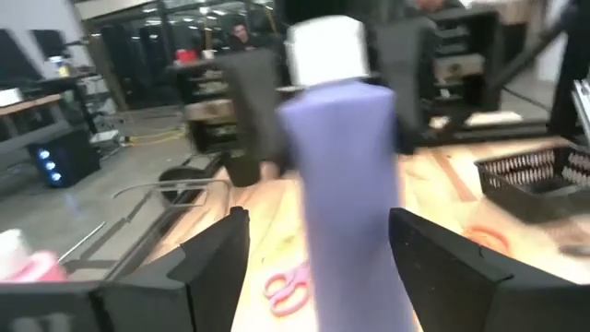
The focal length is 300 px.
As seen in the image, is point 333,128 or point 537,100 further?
point 537,100

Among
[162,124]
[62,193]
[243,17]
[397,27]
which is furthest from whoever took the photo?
[162,124]

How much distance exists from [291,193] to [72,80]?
4.044 metres

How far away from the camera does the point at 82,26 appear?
3.898 meters

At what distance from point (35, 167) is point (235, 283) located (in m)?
3.797

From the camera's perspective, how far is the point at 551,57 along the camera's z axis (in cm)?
321.5

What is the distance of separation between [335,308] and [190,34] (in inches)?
172.64

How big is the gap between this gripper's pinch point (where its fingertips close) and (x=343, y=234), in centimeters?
1.1

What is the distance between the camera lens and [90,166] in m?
3.168

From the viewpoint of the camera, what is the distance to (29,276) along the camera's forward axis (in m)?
0.211

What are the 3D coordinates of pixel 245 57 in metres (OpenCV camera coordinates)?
(-0.026, -0.057, 0.152)

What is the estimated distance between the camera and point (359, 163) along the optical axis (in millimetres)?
109

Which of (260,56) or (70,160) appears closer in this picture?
(260,56)

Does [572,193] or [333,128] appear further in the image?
[572,193]

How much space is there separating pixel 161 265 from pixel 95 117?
4607 millimetres

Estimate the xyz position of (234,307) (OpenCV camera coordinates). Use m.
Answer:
(-0.018, 0.041, 0.087)

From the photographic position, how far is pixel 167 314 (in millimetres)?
48

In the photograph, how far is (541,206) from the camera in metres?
0.362

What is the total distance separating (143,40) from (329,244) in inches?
185.29

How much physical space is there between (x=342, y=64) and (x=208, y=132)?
0.375 ft

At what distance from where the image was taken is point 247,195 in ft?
1.845

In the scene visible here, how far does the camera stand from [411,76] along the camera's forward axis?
0.133 meters

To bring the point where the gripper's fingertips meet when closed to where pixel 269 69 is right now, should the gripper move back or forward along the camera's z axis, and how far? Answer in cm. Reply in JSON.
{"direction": "forward", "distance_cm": 4.1}

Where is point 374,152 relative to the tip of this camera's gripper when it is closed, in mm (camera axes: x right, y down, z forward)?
(18, -25, -1)

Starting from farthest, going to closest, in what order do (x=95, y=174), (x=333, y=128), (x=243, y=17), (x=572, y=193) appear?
(x=243, y=17), (x=95, y=174), (x=572, y=193), (x=333, y=128)

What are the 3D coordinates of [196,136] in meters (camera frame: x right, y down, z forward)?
(-0.067, -0.022, 0.198)

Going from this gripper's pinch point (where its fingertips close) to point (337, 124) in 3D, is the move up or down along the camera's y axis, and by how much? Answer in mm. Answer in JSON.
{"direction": "up", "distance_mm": 35}
